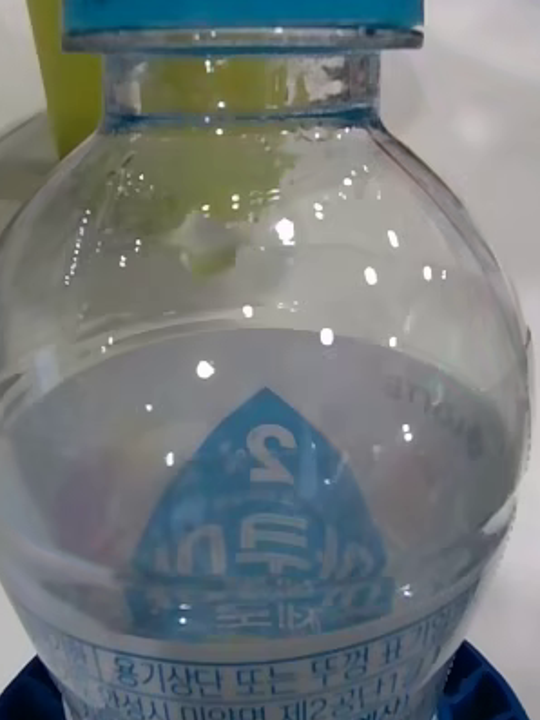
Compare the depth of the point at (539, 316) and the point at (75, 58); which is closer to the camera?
The point at (75, 58).
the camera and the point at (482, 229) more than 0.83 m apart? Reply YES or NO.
NO.
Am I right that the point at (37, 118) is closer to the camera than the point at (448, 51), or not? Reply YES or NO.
YES.
